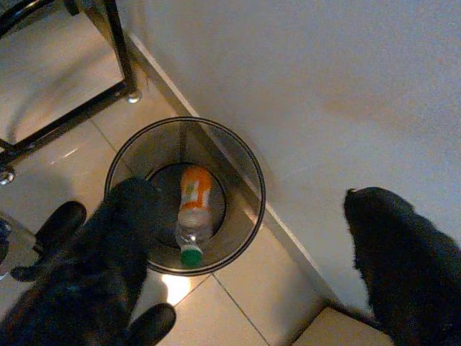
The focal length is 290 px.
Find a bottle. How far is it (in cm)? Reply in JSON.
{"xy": [194, 226], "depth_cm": 53.8}
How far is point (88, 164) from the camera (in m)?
0.645
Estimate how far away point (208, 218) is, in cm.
57.2
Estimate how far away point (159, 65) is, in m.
0.623
